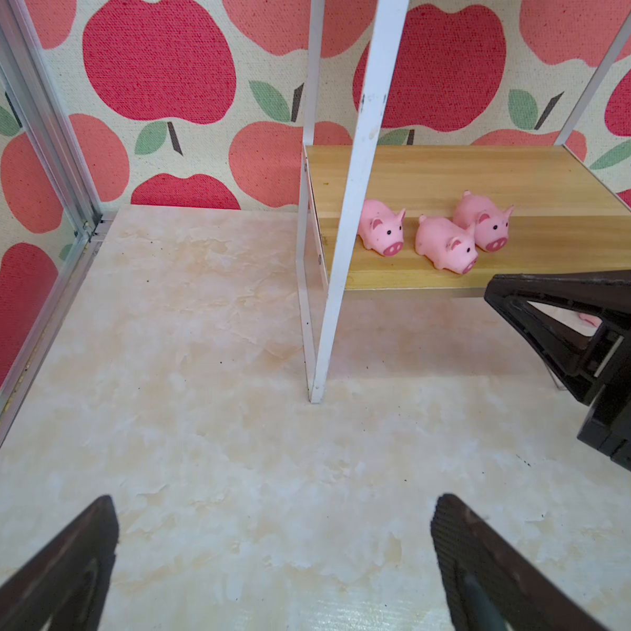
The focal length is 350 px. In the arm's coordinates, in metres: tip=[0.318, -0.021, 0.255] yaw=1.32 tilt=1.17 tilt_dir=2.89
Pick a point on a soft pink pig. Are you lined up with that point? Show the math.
Soft pink pig: pixel (444, 242)
Spot straight below the gripper: (272, 589)
Error right in the image: about 0.128 m
Error up in the image: about 0.180 m
Image right, in the arm's axes = (cos(yaw), sin(yaw)) = (cos(1.32), sin(1.32)) = (0.248, 0.969)
Image up, in the arm's axes = (-sin(yaw), cos(yaw)) = (-0.969, 0.248)
Move = error right * image right + error up * image up = 0.128 * (0.248, 0.969) + 0.180 * (-0.969, 0.248) = (-0.143, 0.169) m
Target = tip + move = (0.318, -0.021) + (-0.143, 0.169) = (0.175, 0.148) m
Distance to move = sqrt((-0.143)^2 + 0.169^2) = 0.221 m
Lined up (within 0.02 m)? 0.221 >= 0.02, so no
